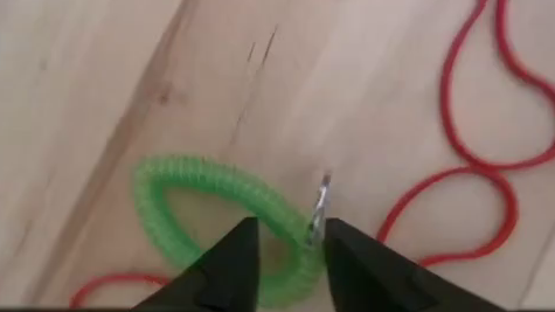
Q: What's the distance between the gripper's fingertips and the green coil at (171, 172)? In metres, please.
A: ~0.041 m.
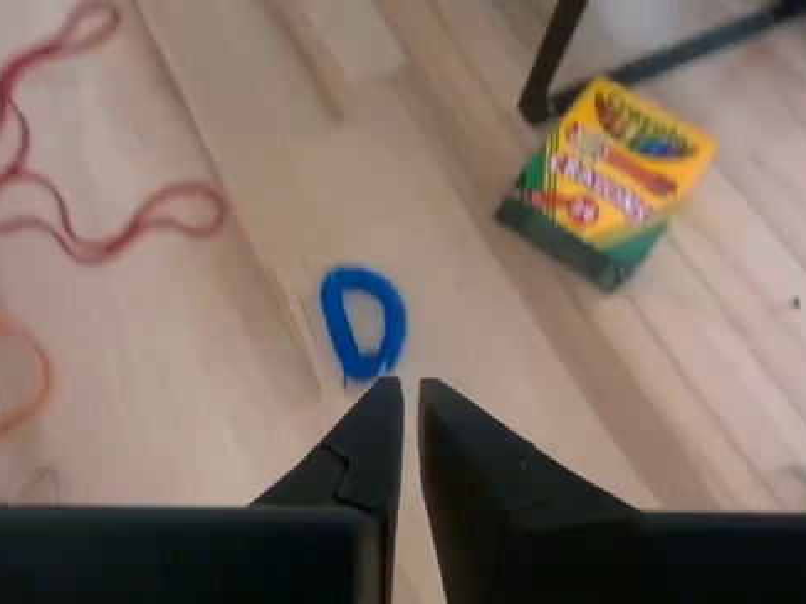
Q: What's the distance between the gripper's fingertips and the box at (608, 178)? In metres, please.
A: ~0.211 m.
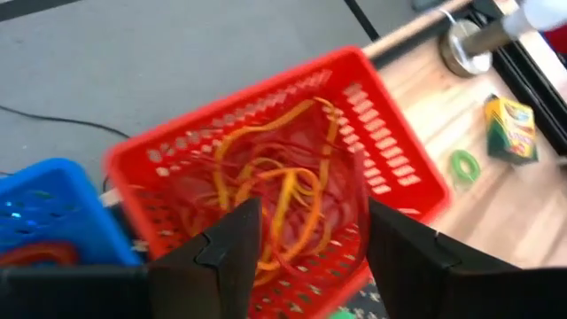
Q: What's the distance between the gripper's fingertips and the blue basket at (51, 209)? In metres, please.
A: ~0.124 m.
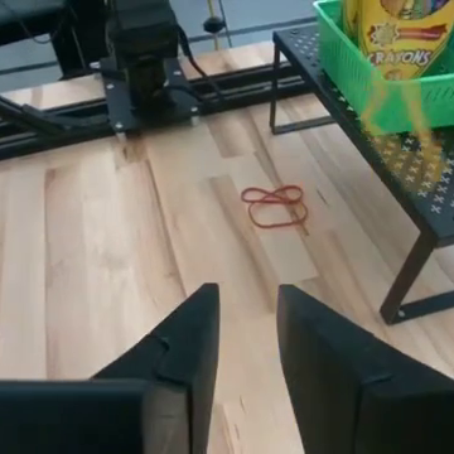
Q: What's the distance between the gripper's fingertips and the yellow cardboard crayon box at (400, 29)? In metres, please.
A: ~0.319 m.
